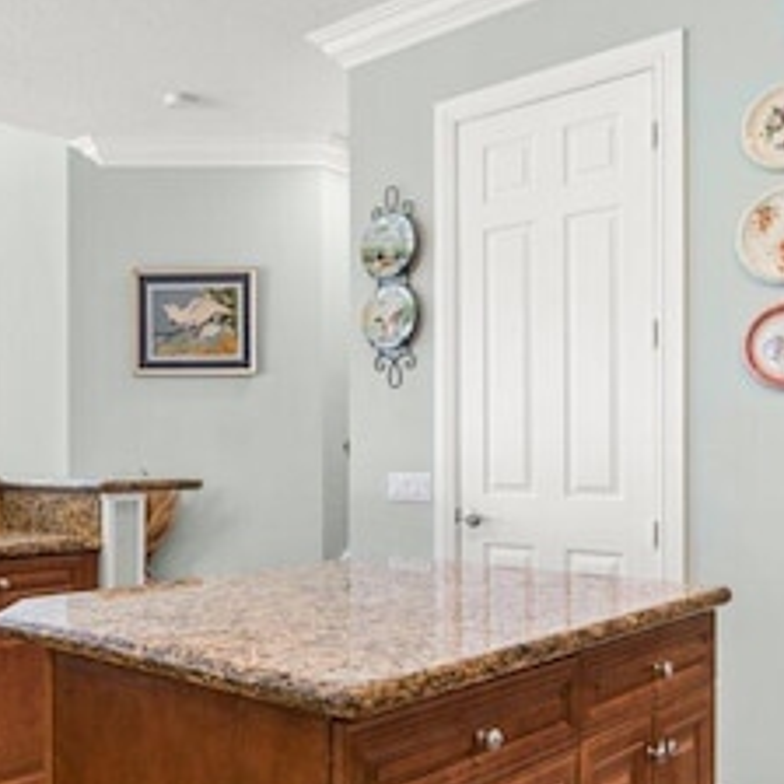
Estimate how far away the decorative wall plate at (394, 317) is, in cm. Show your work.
Endpoints: (390, 282), (390, 352)
Physical span ≈ 26.3 cm
Span in the image = 352 - 282 = 70 px
Focal length ≈ 1000 px
Distance from the camera = focal length × physical span / span in the image = 1000 × 26.3 / 70 = 375.7 cm
